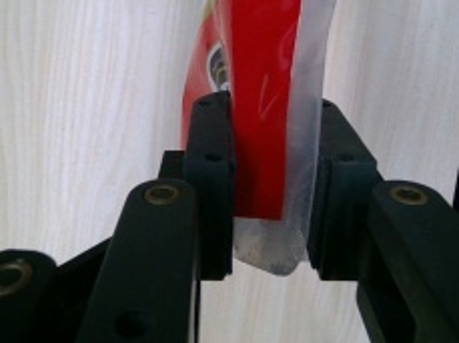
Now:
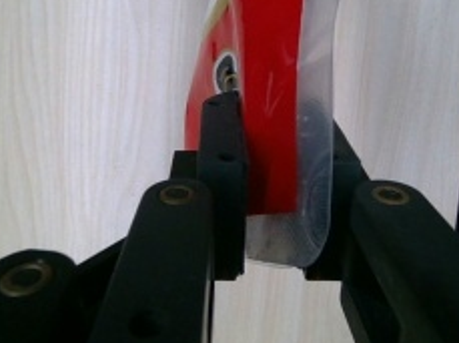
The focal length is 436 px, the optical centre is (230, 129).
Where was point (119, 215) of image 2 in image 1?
[98, 204]
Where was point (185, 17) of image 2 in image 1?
[181, 1]
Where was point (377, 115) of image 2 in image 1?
[373, 113]
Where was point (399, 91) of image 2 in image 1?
[397, 89]
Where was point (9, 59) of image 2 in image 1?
out of view
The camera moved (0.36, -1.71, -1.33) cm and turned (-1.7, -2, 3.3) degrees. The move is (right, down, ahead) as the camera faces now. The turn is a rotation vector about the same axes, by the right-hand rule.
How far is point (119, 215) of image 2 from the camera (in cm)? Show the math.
Match in image 1: (98, 204)
Lens distortion: small
Without the rotation = (98, 204) rotated by (1.7, 2, -3.3) degrees = (119, 197)
Parallax in y = 197 − 215 = -18 px
Pixels from centre = 197 − 129 = 68 px
Depth = (focal length × move down − pixels from centre × move ahead) / parallax = (436 × (-1.71) − 68 × (-1.33)) / (-18) = (-745.56 − (-90.44)) / (-18) = -655.12 / (-18) = 36.4 cm
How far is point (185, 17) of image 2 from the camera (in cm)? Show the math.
Match in image 1: (181, 1)
Lens distortion: small
Without the rotation = (181, 1) rotated by (1.7, 2, -3.3) degrees = (188, -10)
Parallax in y = -10 − 17 = -27 px
Pixels from centre = -10 − 129 = -139 px
Depth = (focal length × move down − pixels from centre × move ahead) / parallax = (436 × (-1.71) − (-139) × (-1.33)) / (-27) = (-745.56 − 184.87) / (-27) = -930.43 / (-27) = 34.5 cm
